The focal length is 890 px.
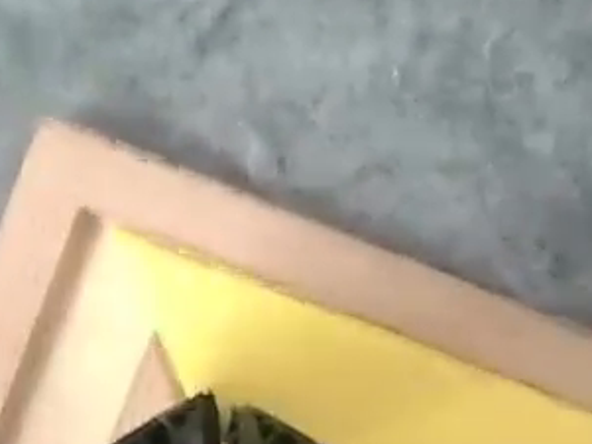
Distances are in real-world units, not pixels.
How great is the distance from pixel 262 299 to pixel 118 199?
0.079 ft

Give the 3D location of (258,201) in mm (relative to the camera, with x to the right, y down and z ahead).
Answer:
(-5, -3, 122)

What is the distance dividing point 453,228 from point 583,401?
0.098 ft

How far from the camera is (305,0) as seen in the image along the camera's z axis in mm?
126

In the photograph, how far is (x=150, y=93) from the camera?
5.02 inches

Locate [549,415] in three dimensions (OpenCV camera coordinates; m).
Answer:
(0.035, 0.027, 0.124)

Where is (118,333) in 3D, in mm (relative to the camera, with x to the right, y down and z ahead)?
(-25, 16, 127)

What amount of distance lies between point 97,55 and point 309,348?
5.1cm

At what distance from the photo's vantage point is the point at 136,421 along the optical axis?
0.128m

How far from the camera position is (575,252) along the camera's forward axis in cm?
13.0

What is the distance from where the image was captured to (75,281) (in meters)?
0.125

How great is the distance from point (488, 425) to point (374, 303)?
0.077ft

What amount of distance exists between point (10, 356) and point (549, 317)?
0.077 metres

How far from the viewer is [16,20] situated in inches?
4.99

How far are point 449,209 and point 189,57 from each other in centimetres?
4.3

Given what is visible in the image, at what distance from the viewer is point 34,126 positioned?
0.419 ft

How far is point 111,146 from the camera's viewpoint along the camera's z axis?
121 millimetres

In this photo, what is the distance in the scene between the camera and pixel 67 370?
12.8 centimetres
